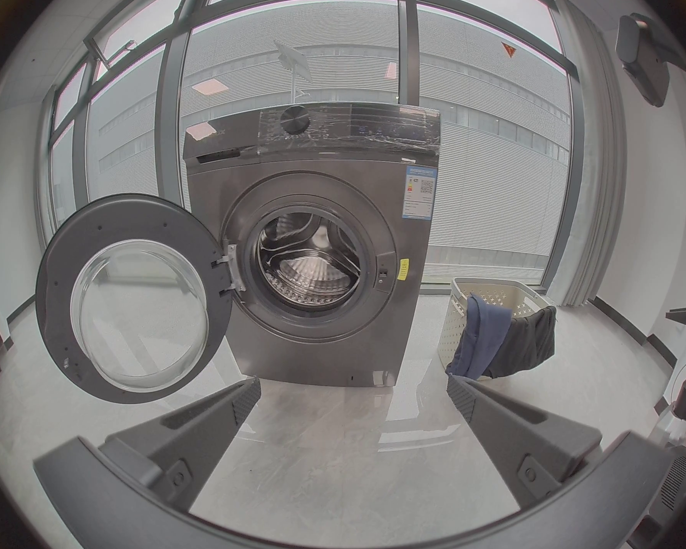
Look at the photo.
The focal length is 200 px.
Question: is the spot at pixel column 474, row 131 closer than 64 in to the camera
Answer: yes

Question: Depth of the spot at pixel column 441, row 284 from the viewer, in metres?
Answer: Its depth is about 1.338 m.

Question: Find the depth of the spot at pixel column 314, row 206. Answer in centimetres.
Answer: Looks like 41.6 cm.

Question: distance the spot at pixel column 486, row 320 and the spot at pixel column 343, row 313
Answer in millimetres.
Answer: Around 410 mm.

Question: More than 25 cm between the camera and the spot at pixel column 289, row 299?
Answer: yes

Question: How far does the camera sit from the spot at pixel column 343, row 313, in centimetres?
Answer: It's about 52.4 cm away.

